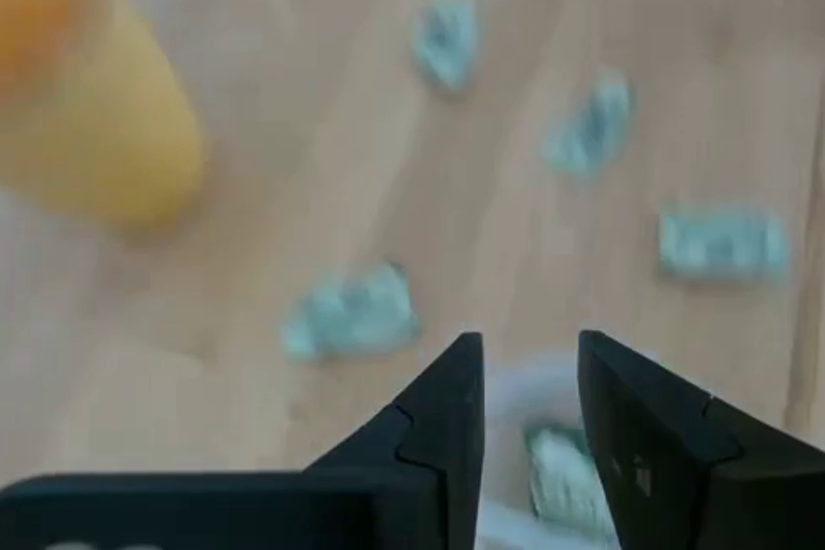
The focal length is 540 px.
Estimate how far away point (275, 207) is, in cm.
26.0
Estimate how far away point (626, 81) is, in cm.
27.7
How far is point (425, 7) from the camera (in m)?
0.303
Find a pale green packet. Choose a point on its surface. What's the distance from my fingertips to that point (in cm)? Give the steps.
Where the fingertips would meet: at (526, 348), depth ≈ 11.0 cm
Pale green packet: at (718, 245), depth ≈ 23.4 cm
Forward = object depth - fingertip depth = 23.4 - 11.0 = 12.4 cm
Right of the fingertips ≈ 9.5 cm
Down from the fingertips ≈ -2.3 cm
Straight-line distance = √(forward² + right² + down²) = √(12.4² + 9.5² + (-2.3)²) = 15.8 cm
